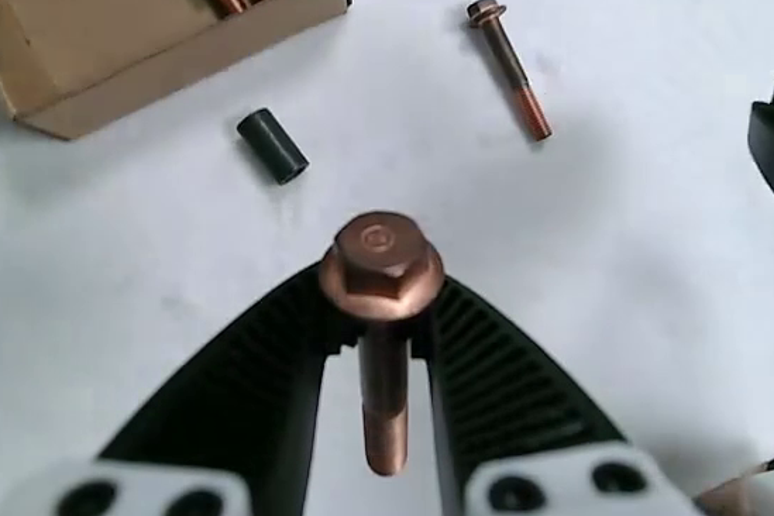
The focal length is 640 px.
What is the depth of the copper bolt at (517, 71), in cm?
29.2
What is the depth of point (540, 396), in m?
0.091
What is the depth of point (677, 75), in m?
0.307
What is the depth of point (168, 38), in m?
0.294
